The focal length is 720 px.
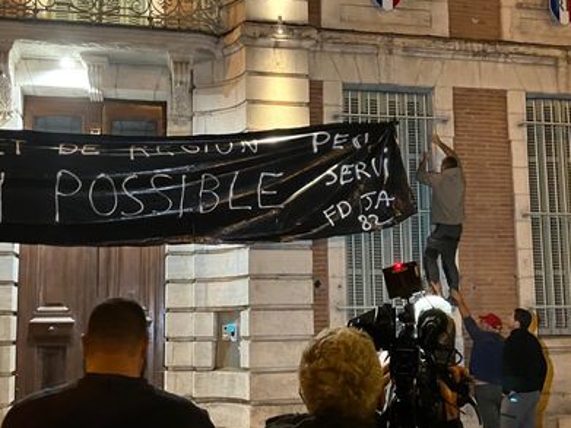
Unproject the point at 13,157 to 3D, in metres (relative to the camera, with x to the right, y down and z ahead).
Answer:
(-2.85, -0.60, 7.53)

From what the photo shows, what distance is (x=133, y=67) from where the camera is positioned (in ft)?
32.1

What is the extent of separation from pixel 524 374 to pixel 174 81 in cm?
562

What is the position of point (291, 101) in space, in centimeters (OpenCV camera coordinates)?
(7, -144, 923)

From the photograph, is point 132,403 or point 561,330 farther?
point 561,330

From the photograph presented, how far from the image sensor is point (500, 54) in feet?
34.2

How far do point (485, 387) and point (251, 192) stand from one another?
11.6 feet

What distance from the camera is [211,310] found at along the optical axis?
9.25m

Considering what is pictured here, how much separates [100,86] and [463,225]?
17.3 ft

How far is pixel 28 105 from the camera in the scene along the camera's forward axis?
388 inches

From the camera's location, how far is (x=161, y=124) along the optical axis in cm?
1013

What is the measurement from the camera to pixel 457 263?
32.4 feet

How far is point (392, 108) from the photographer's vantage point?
1019 centimetres

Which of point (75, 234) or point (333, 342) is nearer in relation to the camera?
point (333, 342)

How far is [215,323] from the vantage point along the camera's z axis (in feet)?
30.4

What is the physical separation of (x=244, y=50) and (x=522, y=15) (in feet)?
14.3

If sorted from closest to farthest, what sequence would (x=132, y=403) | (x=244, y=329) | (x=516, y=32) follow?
(x=132, y=403)
(x=244, y=329)
(x=516, y=32)

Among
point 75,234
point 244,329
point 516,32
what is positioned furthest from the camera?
point 516,32

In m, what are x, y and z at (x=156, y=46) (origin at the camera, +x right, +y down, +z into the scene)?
(-1.63, -2.13, 9.16)

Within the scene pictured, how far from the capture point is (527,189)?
1025cm

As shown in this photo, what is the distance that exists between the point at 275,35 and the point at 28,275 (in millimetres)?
4475

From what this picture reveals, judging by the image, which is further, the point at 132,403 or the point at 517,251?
the point at 517,251

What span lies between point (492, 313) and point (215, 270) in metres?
3.87
